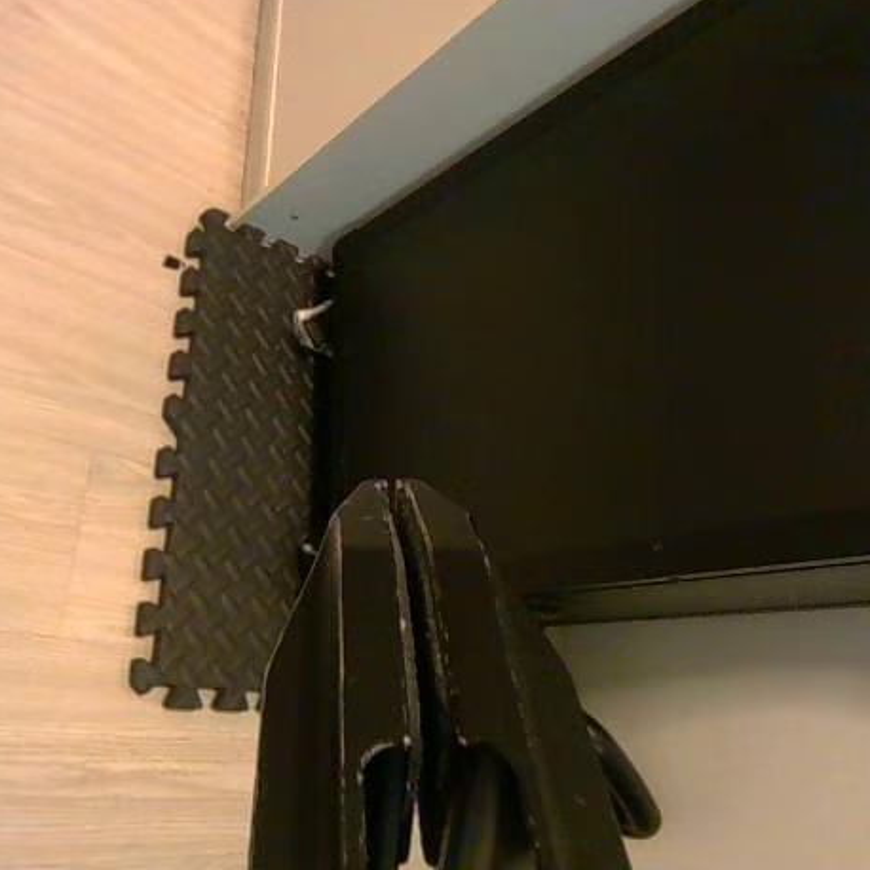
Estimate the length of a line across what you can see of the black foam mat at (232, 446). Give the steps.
True size ≈ 56.5 cm
Edge pixels: (210, 705), (252, 228)
Apparent size = √((252 − 210)² + (705 − 228)²) = 479 px
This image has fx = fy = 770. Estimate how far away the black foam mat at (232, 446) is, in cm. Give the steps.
Depth = focal length × true size / apparent size = 770 × 56.5 / 479 = 90.8 cm
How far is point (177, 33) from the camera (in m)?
1.017
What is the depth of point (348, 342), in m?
0.907
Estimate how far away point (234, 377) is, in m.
0.898
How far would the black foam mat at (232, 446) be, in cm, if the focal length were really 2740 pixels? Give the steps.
Depth = focal length × true size / apparent size = 2740 × 56.5 / 479 = 323.2 cm
